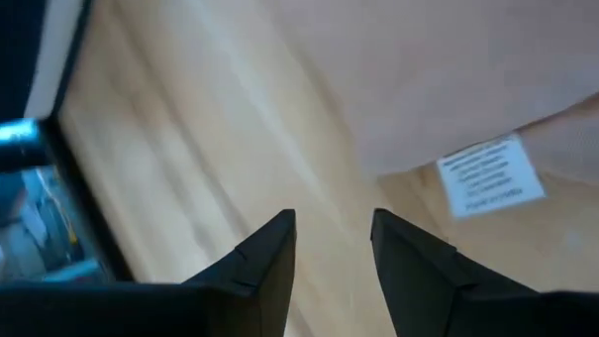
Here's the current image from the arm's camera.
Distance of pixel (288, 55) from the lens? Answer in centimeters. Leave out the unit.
17.6
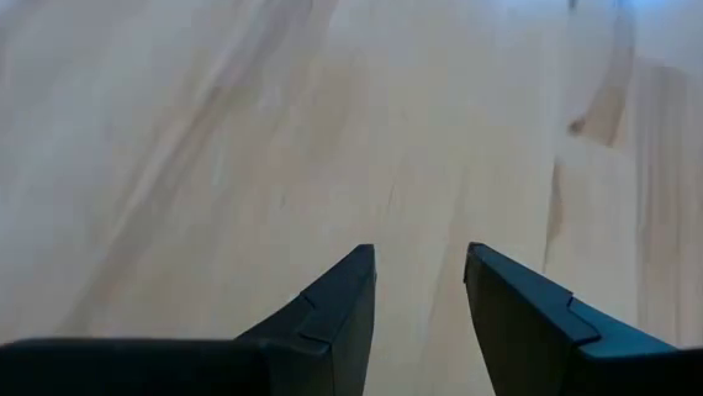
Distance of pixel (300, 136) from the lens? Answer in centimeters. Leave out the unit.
18.5
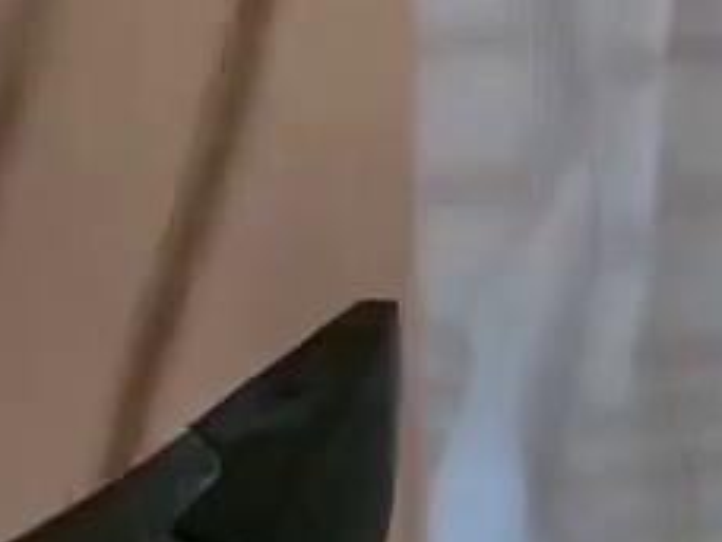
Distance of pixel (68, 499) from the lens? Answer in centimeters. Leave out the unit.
15.5
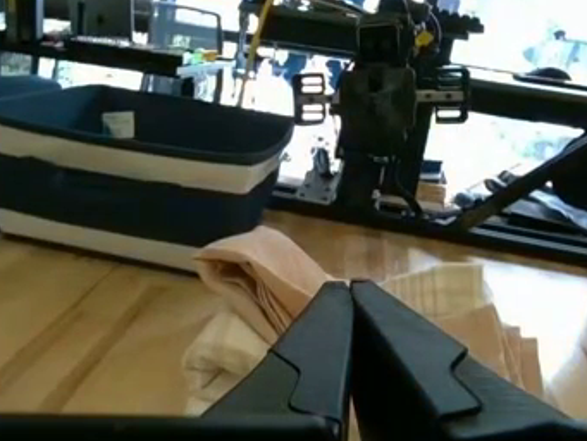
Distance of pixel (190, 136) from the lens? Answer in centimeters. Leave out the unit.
73.9
